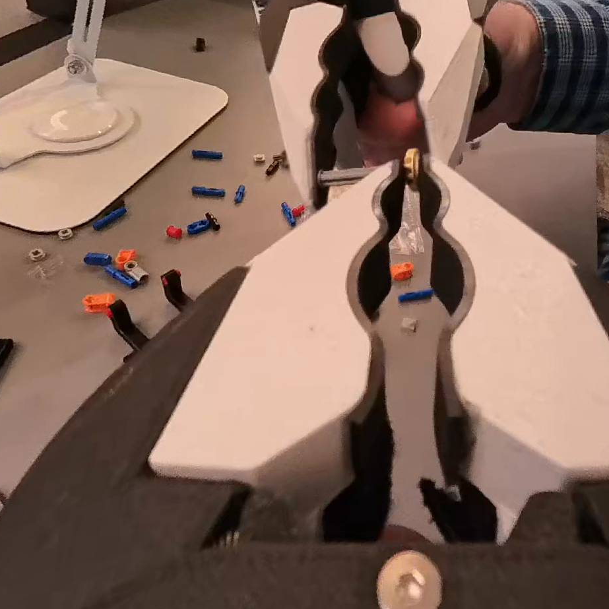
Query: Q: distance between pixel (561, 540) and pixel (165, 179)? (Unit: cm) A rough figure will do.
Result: 42 centimetres
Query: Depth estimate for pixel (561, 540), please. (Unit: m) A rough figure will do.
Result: 0.06 metres
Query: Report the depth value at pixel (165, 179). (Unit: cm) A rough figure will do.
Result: 44 centimetres
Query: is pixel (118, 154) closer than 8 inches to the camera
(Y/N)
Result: N
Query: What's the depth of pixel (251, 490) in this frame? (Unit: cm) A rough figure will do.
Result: 7 centimetres
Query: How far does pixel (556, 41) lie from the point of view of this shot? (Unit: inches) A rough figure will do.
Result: 11 inches
